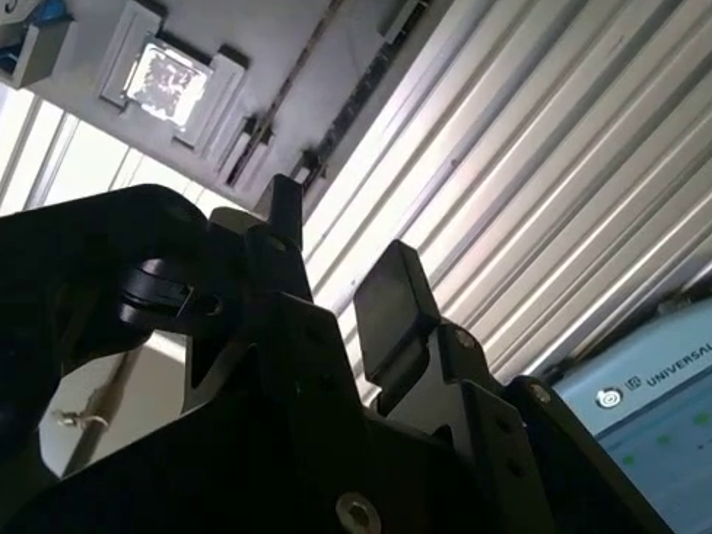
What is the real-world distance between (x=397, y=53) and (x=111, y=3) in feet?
0.481

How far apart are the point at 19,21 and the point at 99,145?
3.22 inches

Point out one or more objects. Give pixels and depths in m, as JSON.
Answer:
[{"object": "ram", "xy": [301, 50], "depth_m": 0.294}]

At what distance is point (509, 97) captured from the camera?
319mm

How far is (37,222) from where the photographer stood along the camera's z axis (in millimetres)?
85

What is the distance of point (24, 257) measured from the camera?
3.08 inches

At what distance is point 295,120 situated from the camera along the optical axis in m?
0.311

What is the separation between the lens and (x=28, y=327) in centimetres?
6.9

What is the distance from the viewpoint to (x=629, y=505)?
0.092m

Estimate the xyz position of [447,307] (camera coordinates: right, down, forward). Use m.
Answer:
(0.060, 0.026, 0.386)

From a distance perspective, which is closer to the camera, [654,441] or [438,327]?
[438,327]

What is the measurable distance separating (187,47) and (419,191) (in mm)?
152

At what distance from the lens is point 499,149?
1.095ft

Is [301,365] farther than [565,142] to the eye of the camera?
No

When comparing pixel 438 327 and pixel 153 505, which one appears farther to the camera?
pixel 438 327

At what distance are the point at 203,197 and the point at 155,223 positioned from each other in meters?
0.249

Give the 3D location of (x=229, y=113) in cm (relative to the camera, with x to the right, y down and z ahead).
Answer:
(-6.8, -8.3, 30.6)

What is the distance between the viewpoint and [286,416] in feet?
0.238
